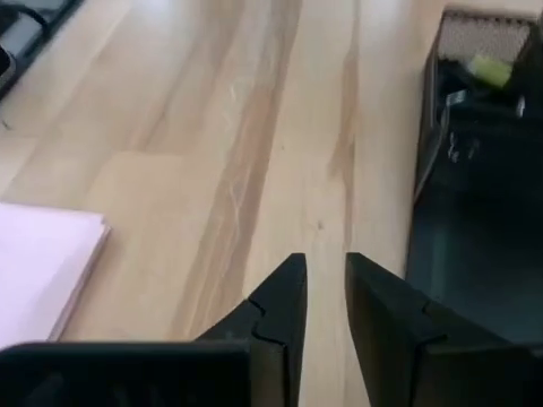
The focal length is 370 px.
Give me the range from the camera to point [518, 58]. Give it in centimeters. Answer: Maybe 19.5 cm.
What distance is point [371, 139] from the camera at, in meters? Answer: Around 0.206 m.
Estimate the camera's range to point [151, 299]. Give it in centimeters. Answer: Looks like 16.3 cm.
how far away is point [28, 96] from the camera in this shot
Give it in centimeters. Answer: Estimated at 24.6 cm.
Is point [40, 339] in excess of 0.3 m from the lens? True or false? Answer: false
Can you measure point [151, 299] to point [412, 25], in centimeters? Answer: It's about 25.6 cm.
